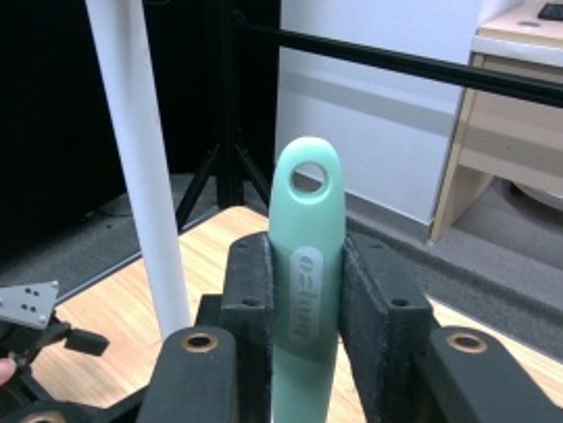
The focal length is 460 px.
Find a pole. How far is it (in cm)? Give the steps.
Pixel: (138, 157)
Edge pixels: (122, 165), (165, 157)
Size in the image = √((165 − 122)² + (165 − 157)²) = 44 px
True size ≈ 1.8 cm
Depth = focal length × true size ÷ size in the image = 460 × 1.8 ÷ 44 = 18.8 cm
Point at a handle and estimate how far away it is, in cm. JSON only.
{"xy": [305, 274], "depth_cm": 10.3}
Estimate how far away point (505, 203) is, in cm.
186.8
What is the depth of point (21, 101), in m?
1.262
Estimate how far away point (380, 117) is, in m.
1.532
